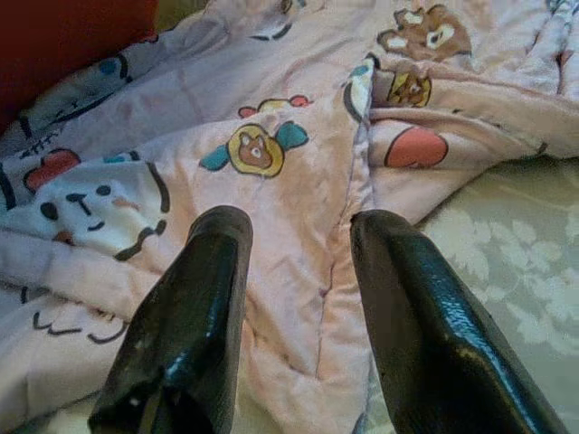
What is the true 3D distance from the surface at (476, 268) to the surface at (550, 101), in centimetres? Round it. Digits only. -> 22
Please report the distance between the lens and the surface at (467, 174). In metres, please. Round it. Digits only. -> 0.44
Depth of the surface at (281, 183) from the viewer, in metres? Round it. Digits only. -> 0.40
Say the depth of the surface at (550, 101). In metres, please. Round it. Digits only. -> 0.42
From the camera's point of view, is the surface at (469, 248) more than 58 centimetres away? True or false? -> false
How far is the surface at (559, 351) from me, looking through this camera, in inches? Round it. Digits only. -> 13
